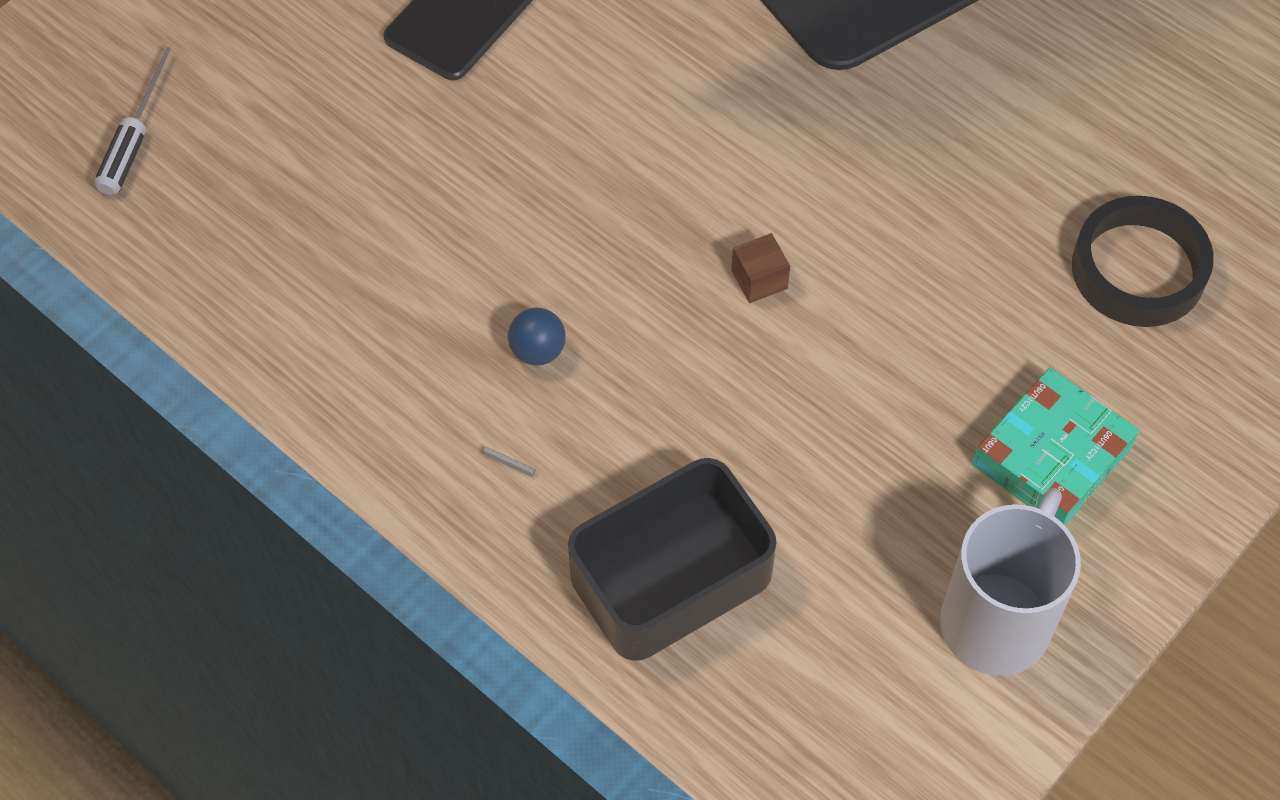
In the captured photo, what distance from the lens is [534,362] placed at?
1.399m

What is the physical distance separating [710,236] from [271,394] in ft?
1.081

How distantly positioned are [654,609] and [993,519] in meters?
0.227

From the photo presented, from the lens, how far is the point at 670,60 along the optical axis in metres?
1.547

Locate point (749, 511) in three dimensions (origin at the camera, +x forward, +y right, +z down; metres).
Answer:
(1.318, 0.070, 0.072)

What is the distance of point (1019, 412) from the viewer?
1.370m

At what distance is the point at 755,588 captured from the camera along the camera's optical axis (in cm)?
132.5

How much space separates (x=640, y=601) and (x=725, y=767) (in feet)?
0.403

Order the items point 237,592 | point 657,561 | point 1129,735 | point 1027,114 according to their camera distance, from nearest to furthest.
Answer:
point 237,592, point 657,561, point 1027,114, point 1129,735

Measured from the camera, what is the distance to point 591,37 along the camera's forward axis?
155.8 centimetres

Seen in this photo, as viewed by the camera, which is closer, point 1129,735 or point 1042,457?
point 1042,457

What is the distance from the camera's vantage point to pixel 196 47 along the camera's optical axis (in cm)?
155.4

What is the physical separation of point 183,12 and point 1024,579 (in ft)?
2.510

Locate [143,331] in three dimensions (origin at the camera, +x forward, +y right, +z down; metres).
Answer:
(1.434, -0.346, -0.048)

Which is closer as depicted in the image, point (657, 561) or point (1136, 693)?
point (657, 561)

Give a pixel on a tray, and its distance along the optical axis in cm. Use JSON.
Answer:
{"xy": [671, 558], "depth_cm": 134.6}

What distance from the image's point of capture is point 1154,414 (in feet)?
4.594

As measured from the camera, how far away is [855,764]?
4.203 feet
